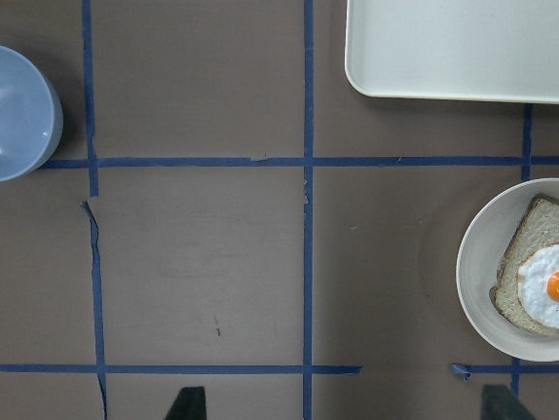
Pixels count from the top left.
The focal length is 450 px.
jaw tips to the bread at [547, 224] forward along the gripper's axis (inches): 13.0
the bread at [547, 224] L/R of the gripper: right
